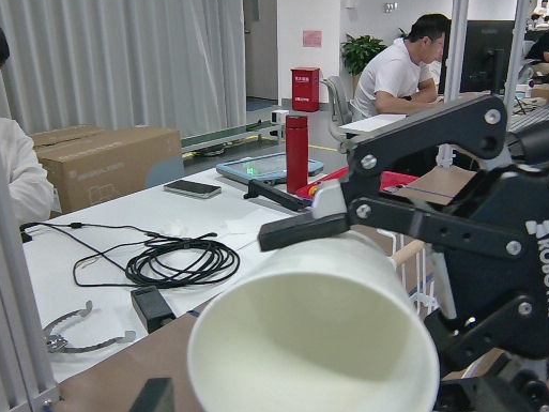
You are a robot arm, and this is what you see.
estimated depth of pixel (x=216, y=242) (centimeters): 110
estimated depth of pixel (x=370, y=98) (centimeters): 269
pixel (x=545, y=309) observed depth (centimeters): 19
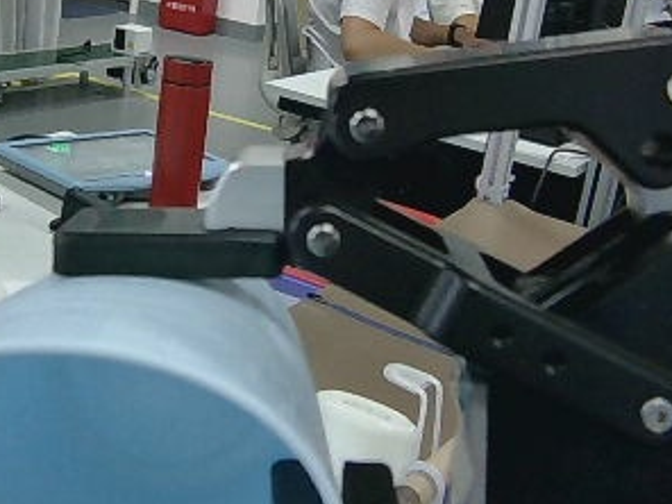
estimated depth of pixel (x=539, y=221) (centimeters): 136
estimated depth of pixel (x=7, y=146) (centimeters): 146
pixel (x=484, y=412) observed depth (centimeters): 18
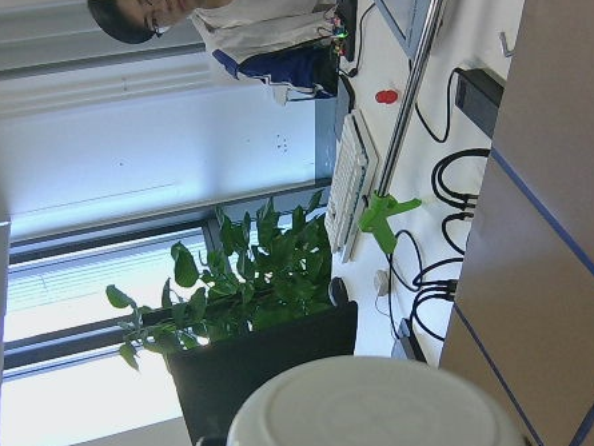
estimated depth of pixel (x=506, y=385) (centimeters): 69
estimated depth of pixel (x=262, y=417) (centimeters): 12
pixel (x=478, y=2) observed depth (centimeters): 73
